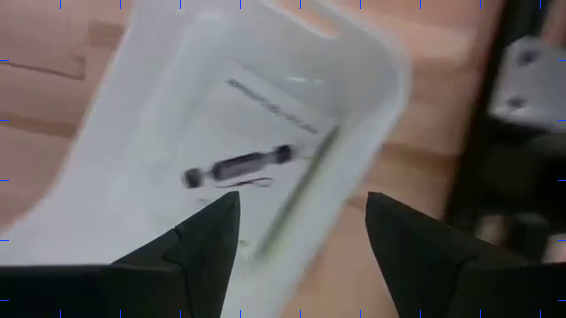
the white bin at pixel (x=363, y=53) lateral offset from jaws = right 1.8 inches
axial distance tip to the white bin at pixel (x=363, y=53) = 4.7 inches
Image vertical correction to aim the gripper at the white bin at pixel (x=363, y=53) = up
